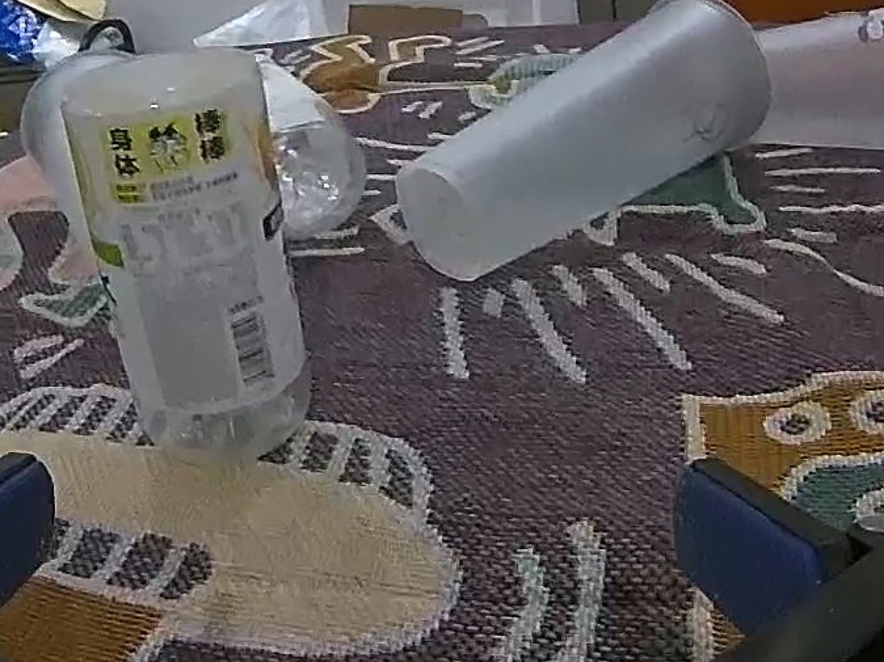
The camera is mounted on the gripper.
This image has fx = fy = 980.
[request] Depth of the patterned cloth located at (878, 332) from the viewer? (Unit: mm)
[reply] 318 mm
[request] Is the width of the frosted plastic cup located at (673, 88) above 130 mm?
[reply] nope
